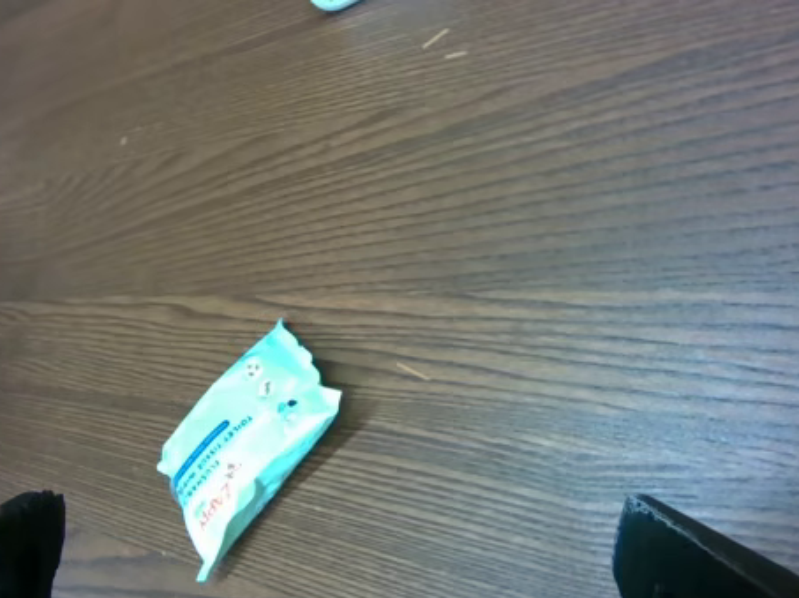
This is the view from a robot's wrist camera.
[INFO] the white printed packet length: 109 millimetres.
